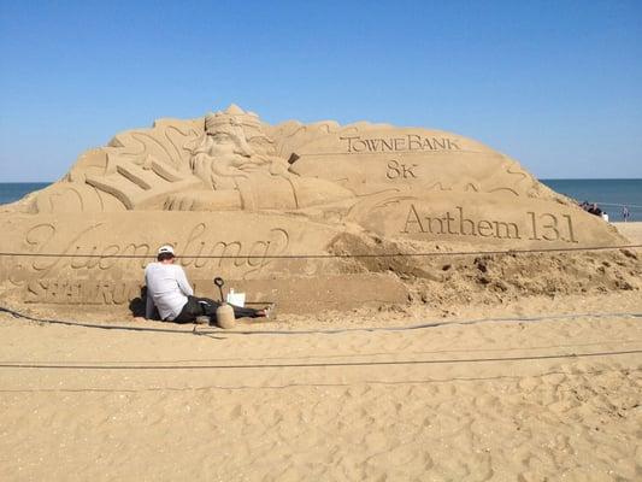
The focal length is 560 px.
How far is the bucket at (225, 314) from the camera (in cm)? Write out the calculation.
Opposite edges: (225, 302), (225, 329)
Physical size ≈ 22.7 cm
Size in pixels = 329 - 302 = 27 px
Distance from the camera = focal length · physical size / size in pixels = 560 · 22.7 / 27 = 470.8 cm
